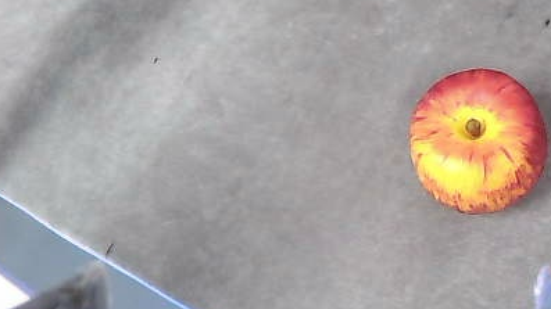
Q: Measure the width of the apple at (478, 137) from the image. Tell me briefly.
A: Somewhere near 6.5 centimetres.
